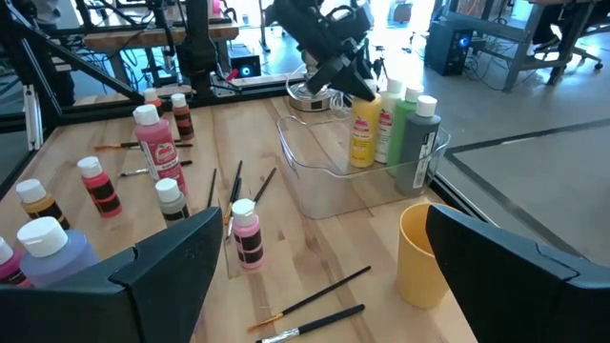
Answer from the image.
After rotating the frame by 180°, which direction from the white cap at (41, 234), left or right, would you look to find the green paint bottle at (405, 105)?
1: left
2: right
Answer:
1
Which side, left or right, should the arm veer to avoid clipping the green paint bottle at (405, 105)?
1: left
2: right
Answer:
1
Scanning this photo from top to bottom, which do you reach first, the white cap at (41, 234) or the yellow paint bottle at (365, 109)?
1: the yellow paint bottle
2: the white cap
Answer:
1
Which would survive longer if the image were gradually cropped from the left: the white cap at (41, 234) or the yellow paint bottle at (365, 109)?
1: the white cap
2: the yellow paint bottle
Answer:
2
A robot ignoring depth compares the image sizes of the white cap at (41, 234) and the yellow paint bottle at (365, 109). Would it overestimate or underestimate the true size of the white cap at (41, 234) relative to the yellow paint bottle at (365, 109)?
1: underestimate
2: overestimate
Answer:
2
